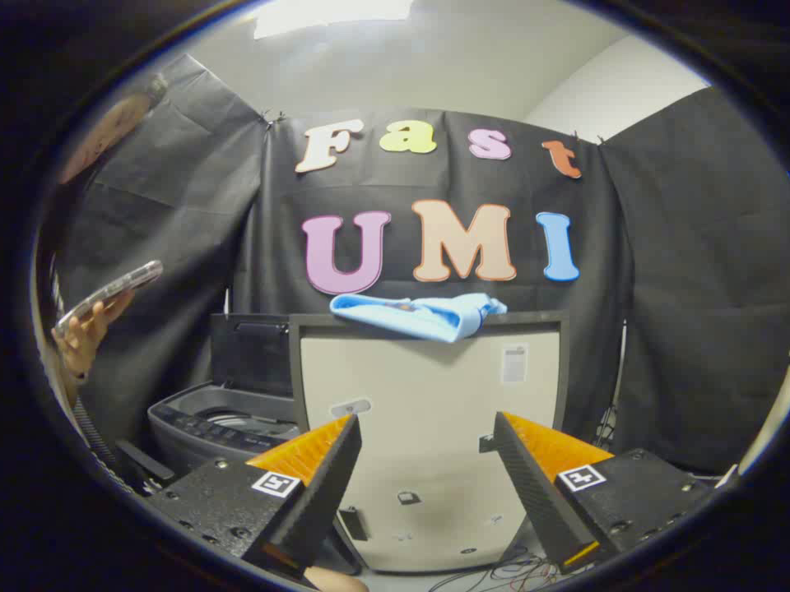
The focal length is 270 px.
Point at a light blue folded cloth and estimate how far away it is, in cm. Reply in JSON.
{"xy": [419, 315], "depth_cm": 31.4}
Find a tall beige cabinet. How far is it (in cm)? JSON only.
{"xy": [425, 410], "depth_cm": 31.5}
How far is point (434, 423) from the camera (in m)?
0.316
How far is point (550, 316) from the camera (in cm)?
33.5
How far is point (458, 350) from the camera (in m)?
0.323
